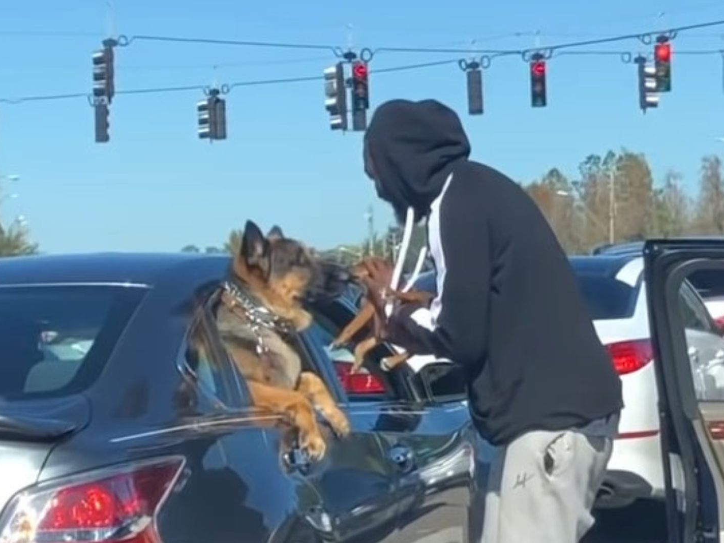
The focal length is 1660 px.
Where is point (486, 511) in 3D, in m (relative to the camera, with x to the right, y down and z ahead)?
(0.34, 0.65, 4.49)

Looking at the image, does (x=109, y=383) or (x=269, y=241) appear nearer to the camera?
(x=109, y=383)

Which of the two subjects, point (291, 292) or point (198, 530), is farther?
point (291, 292)

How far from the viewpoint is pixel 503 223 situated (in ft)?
13.8

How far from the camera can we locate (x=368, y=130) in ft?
14.3

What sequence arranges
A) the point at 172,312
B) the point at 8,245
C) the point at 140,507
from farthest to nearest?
1. the point at 8,245
2. the point at 172,312
3. the point at 140,507

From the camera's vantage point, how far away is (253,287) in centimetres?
501

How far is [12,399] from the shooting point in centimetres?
418

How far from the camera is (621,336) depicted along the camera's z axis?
27.1 feet

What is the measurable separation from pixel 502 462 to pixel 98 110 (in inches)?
1020

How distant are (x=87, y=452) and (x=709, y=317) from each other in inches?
142

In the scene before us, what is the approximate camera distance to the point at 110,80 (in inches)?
1132

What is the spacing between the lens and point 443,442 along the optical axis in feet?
19.0

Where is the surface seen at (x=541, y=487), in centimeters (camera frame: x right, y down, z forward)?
(46, 56, 430)

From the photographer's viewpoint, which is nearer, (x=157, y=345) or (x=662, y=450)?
(x=157, y=345)

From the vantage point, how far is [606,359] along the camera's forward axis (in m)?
4.31

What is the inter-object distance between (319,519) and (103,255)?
1.15m

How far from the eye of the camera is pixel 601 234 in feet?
250

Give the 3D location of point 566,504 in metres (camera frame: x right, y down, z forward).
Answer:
(0.53, 0.61, 4.33)

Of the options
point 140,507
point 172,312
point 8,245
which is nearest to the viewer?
point 140,507

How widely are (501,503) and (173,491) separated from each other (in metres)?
0.89

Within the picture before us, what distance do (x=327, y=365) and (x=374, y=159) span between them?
4.18ft

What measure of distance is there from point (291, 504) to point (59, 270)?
1.04m
